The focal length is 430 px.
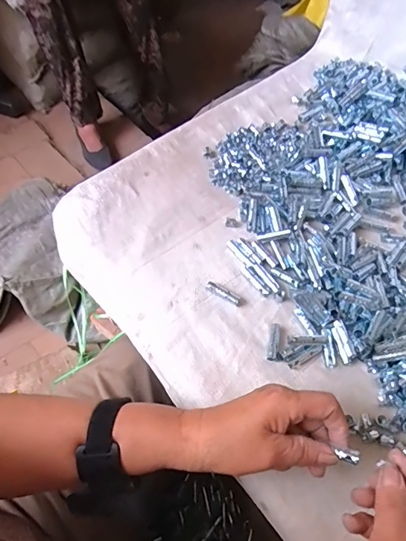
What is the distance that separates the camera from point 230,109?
630 mm

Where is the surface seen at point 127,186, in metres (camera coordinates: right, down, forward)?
(-0.096, -0.107, 0.564)

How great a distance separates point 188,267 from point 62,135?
38.74 inches

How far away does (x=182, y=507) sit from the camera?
666 millimetres

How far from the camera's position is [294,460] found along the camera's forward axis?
0.332m

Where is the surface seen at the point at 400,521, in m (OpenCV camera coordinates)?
(0.138, 0.175, 0.286)

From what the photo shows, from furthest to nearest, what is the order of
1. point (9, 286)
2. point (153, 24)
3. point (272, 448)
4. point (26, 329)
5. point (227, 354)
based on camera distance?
point (153, 24) → point (26, 329) → point (9, 286) → point (227, 354) → point (272, 448)

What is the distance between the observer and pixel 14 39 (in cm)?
124.2

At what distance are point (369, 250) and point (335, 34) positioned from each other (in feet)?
1.187

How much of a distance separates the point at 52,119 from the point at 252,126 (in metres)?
0.958

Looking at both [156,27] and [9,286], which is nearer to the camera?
[9,286]

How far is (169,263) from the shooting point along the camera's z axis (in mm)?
509

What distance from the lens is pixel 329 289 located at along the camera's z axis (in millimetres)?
484

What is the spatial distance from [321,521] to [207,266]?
0.938ft

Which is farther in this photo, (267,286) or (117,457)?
(267,286)

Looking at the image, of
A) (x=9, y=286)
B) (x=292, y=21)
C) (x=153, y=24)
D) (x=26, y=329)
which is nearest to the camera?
(x=9, y=286)

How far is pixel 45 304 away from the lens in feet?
3.007

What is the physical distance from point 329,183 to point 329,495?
36.9 centimetres

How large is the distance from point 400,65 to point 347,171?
17.5cm

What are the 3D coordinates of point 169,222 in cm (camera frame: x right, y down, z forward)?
(-4.1, -5.9, 54.1)

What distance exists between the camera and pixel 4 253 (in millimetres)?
1081

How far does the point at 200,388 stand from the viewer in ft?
1.428

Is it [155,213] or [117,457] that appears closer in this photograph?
[117,457]
